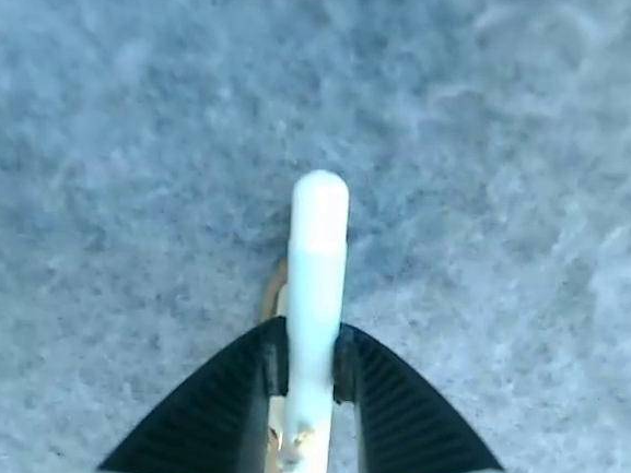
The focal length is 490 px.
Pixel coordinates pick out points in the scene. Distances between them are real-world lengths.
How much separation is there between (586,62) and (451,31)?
0.03 m

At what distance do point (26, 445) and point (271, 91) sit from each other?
0.14 meters

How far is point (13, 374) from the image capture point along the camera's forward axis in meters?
0.15

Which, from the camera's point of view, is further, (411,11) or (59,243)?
(59,243)

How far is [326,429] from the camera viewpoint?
0.12 metres

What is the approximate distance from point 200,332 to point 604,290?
103 millimetres

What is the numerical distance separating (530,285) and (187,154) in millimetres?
85

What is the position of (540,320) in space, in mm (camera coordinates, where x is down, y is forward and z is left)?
(21, 121, -57)

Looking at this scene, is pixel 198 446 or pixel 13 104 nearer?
pixel 198 446

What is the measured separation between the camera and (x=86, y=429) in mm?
158

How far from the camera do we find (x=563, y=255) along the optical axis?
11.2 centimetres

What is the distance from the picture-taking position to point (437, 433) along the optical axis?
0.284 feet

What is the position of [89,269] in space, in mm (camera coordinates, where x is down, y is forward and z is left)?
(8, 127, 57)

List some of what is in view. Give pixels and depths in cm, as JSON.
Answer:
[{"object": "white stick", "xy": [317, 239], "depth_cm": 10.3}]

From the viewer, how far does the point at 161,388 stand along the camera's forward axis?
0.479ft

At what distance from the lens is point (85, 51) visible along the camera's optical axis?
0.10 metres

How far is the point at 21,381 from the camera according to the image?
0.15m
